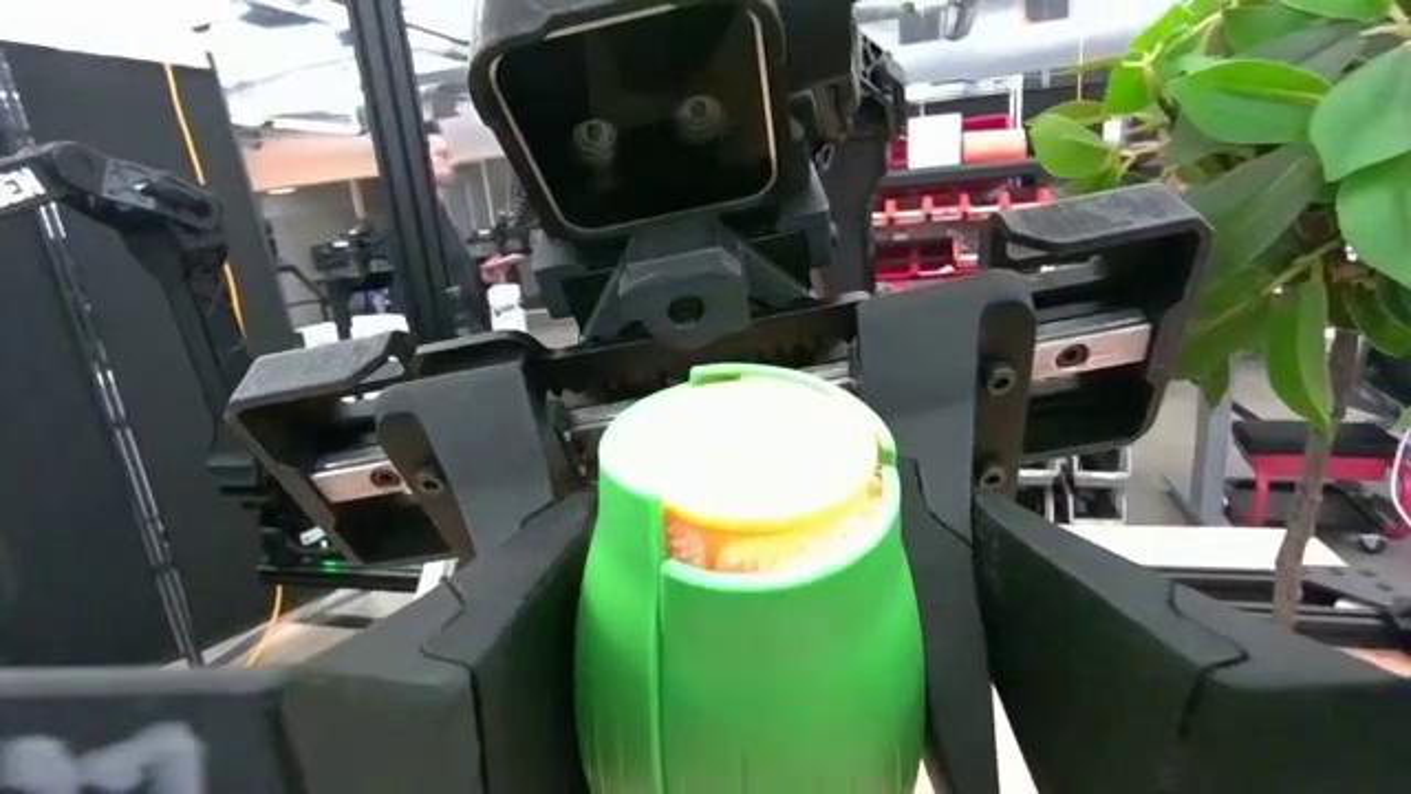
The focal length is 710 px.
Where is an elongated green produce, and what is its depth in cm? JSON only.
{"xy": [752, 680], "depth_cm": 6.9}
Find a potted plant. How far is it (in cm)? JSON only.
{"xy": [1257, 95], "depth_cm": 18.7}
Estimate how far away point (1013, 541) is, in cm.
8.8
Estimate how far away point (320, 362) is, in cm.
13.5
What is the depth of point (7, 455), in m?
1.54
